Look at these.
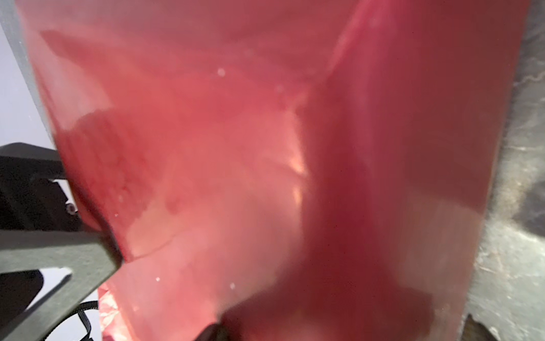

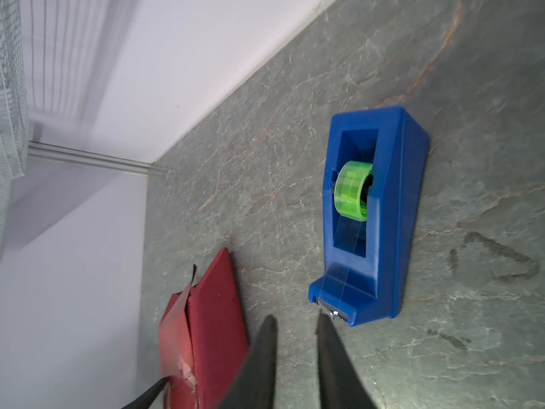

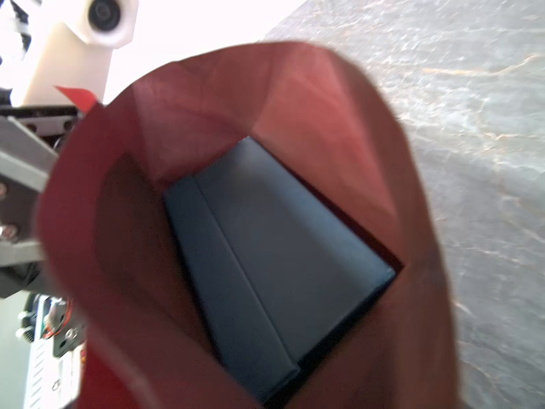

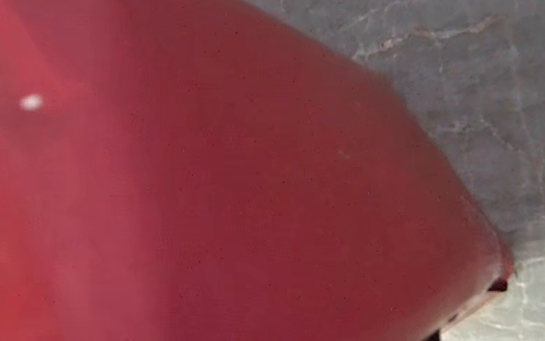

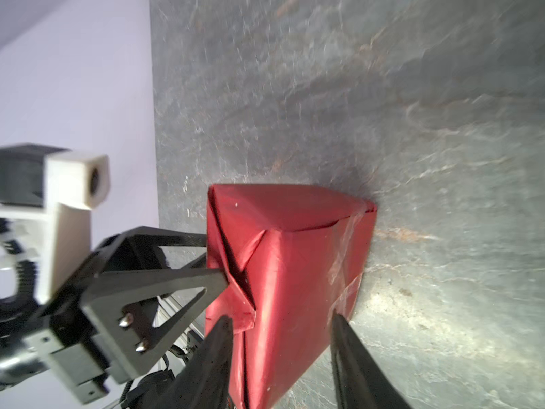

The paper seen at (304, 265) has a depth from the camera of 14.5 cm.
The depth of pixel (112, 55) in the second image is 41.8 cm.
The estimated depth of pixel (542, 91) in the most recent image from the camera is 13.4 cm.
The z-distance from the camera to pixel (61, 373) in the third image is 28.3 cm.
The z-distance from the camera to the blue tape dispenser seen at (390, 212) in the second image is 15.4 cm.
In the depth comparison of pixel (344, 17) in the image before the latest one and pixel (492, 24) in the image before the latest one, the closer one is pixel (492, 24) in the image before the latest one.
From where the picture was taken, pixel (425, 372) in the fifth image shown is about 20.3 cm away.
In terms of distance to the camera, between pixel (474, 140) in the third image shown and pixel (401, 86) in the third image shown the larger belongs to pixel (401, 86) in the third image shown.
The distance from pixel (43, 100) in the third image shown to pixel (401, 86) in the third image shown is 37.5 cm.
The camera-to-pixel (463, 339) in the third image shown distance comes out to 17.3 cm.
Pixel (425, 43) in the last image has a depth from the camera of 17.2 cm.
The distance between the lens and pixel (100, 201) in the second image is 78.2 cm.
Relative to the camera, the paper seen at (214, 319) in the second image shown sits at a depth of 32.5 cm.
